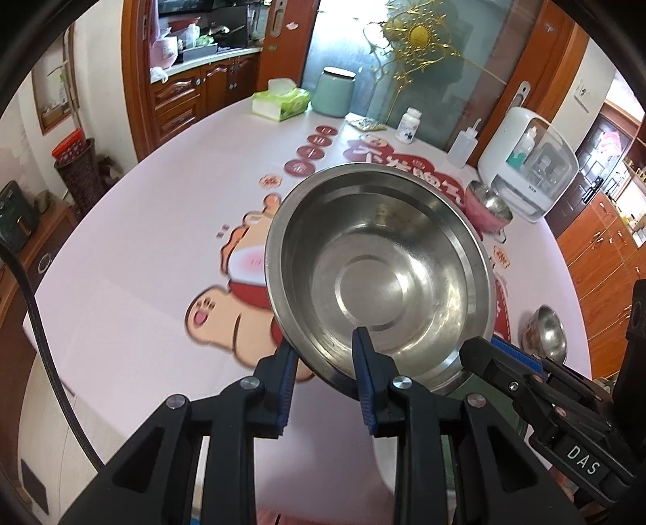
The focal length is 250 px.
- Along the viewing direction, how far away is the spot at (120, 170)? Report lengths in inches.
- ~40.0in
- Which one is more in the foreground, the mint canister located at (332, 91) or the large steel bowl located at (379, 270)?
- the large steel bowl
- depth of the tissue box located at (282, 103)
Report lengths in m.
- ~0.482m
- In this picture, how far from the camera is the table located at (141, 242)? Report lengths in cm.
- ~27.1cm
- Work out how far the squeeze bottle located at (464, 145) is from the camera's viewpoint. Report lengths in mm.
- ~554mm
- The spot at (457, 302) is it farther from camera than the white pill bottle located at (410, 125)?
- no
